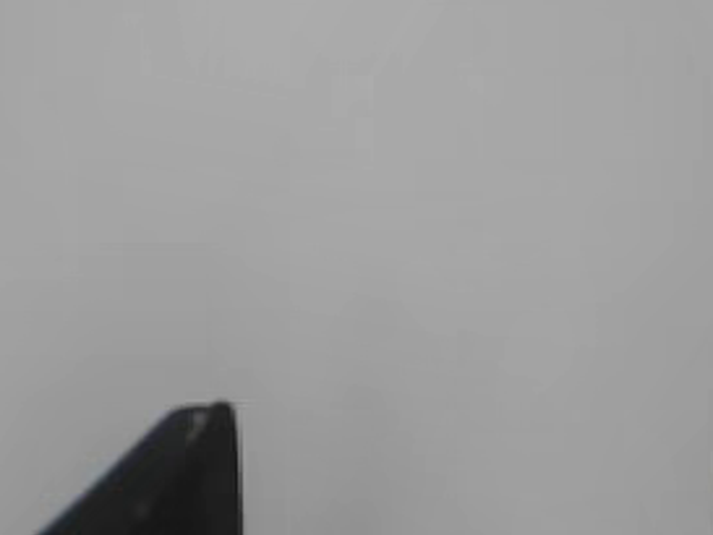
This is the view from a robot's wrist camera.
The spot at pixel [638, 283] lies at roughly 17 in from the camera.
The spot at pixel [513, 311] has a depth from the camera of 16 in.
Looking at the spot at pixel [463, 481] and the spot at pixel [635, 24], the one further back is the spot at pixel [635, 24].
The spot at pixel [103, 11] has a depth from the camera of 19 in.
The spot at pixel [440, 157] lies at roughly 18 in from the camera.
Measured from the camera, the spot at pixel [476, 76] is 19 in away.
